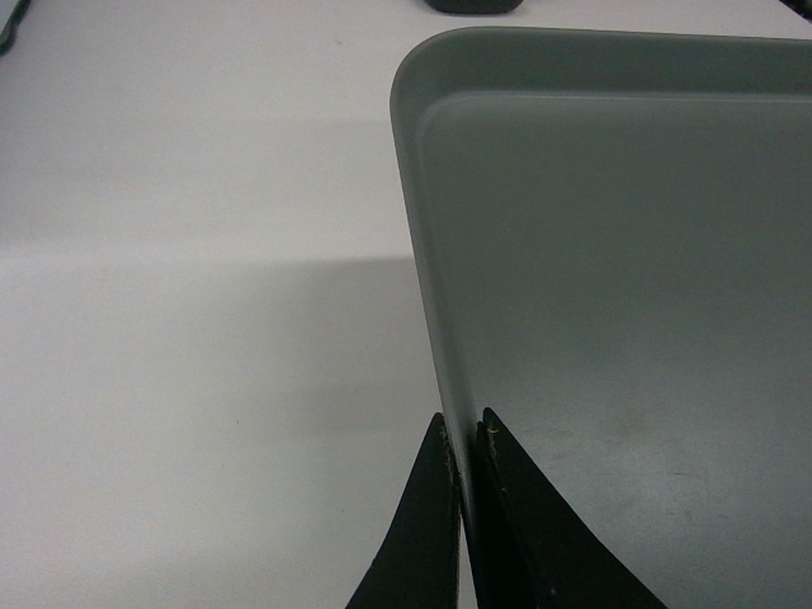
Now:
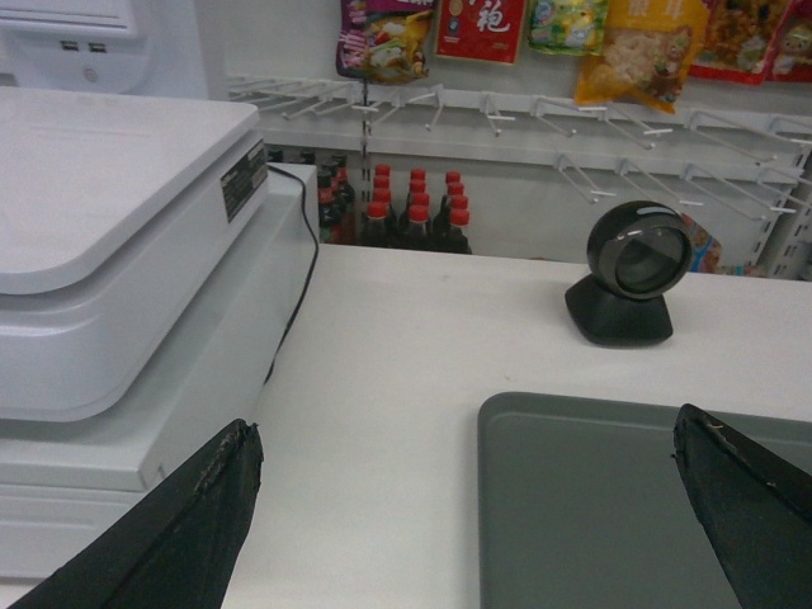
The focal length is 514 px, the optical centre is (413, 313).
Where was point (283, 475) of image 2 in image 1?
[35, 149]
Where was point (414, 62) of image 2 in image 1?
out of view
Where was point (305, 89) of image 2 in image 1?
out of view
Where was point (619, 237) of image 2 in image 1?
out of view
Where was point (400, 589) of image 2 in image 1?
[202, 236]
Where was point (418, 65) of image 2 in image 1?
out of view
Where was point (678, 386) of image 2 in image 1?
hidden
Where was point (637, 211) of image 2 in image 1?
out of view
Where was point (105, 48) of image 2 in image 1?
out of view
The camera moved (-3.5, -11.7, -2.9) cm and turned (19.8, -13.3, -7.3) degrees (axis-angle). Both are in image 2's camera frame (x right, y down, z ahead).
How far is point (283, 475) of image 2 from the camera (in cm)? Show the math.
In image 1: (35, 149)
Lens distortion: small
With the camera's turn undone = (35, 149) rotated by (-19.8, 13.3, 7.3) degrees = (218, 309)
Parallax in y = 309 − 475 = -166 px
Pixels from centre = 309 − 313 = -4 px
Depth = (focal length × move down − pixels from centre × move ahead) / parallax = (514 × (-11.7) − (-4) × (-2.9)) / (-166) = (-6013.8 − 11.6) / (-166) = -6025.4 / (-166) = 36.3 cm
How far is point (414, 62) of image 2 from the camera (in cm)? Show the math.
In image 1: out of view, so can't triangulate
Depth by eye ≈ 93.3 cm
